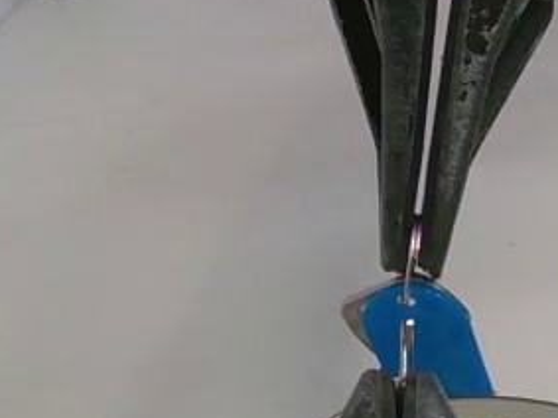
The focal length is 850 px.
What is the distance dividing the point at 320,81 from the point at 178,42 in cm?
17.4

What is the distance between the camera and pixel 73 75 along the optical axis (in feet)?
2.474

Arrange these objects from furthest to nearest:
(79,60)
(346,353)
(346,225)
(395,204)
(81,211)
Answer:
(79,60) > (81,211) > (346,225) > (346,353) > (395,204)

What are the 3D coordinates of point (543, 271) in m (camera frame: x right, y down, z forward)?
(0.128, 0.030, 0.396)

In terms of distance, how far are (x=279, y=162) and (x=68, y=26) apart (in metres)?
0.370

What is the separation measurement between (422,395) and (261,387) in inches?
11.48

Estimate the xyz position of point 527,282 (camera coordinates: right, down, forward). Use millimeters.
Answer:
(119, 35, 394)

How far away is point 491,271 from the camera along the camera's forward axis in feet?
1.343

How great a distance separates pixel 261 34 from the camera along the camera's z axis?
0.688 meters

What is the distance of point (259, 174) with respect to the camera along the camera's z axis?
21.50 inches

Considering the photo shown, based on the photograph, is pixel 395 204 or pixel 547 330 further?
pixel 547 330

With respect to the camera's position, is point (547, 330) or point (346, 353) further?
point (346, 353)

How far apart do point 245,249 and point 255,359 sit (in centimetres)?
8.6

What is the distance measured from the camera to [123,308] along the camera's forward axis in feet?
1.628

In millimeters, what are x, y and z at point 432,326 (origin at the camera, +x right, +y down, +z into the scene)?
(30, 23, 164)

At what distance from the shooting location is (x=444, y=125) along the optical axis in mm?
152

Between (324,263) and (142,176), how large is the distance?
0.184 meters

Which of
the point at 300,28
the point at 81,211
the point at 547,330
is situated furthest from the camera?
the point at 300,28

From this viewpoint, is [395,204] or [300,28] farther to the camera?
[300,28]

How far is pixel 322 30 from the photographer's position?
0.659 m

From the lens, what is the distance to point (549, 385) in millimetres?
347

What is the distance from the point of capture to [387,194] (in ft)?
0.515

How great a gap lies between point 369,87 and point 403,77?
34 millimetres
